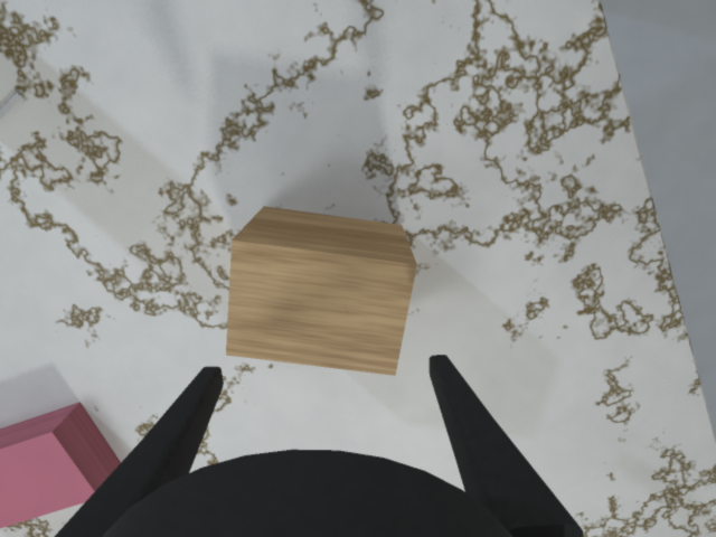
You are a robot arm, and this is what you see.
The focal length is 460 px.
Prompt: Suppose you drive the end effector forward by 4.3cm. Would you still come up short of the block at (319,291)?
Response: No

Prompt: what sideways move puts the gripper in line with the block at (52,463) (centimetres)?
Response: 16 to the left

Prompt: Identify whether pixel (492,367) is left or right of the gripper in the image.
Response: right

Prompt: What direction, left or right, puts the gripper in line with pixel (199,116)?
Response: left

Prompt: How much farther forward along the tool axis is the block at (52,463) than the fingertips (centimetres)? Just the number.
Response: 7

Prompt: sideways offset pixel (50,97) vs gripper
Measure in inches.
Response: 5 to the left

